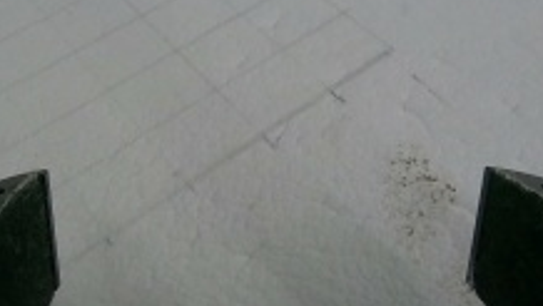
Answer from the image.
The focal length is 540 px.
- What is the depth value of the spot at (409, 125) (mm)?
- The depth is 144 millimetres.
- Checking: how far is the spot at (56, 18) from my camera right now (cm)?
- I'd estimate 16.4 centimetres.
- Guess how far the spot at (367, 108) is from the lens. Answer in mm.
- I'd estimate 148 millimetres.
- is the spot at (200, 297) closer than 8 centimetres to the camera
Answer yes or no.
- No
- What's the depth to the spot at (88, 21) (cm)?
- I'd estimate 16.4 centimetres.
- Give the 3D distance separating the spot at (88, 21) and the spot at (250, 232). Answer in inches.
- Roughly 3.5 inches in a straight line.
